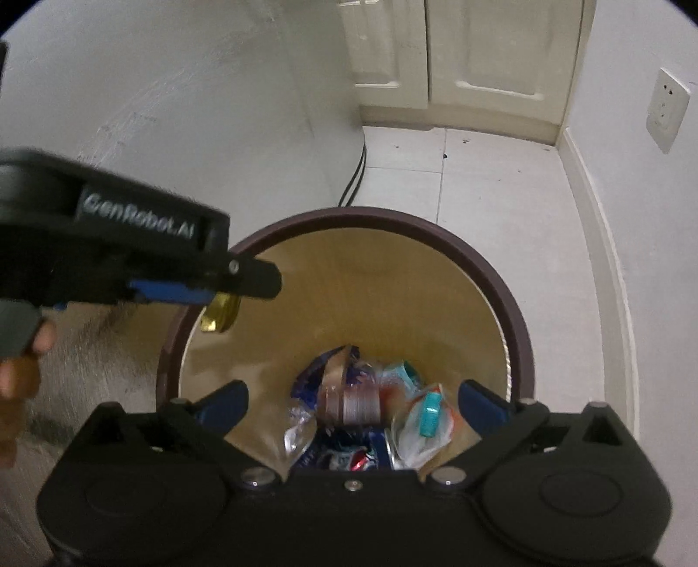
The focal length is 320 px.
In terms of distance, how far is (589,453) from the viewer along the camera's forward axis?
0.173 ft

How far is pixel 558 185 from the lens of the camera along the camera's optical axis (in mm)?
581

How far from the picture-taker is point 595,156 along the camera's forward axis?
438 mm

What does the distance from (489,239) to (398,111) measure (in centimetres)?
36.9

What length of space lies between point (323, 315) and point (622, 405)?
454mm

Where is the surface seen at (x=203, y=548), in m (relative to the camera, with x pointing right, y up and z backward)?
(-0.023, -0.037, -0.035)

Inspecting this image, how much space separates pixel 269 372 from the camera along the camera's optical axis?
288 mm

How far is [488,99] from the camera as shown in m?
0.55

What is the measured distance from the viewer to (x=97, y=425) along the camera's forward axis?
6.3 centimetres

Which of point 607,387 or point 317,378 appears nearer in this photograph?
point 317,378

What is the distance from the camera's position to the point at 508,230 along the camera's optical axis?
55.1 centimetres

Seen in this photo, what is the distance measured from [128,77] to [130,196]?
17.9 cm

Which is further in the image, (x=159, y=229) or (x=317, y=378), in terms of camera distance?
(x=317, y=378)

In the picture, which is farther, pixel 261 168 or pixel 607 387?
pixel 607 387

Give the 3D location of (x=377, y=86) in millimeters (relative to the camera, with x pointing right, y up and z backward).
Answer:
(44, 454, -571)

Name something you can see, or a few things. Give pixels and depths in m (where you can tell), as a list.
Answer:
- round brown-rimmed trash bin [497, 282]: 0.181 m
- teal-capped bag [425, 418]

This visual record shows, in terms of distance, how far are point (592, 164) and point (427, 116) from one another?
380mm

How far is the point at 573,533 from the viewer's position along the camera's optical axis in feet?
0.11
